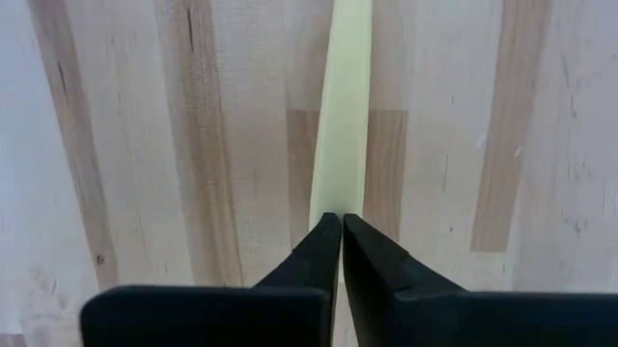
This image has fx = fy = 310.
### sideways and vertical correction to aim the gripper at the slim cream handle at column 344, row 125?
0.001 m to the right, 0.035 m up

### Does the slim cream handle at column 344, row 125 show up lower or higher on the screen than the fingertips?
higher

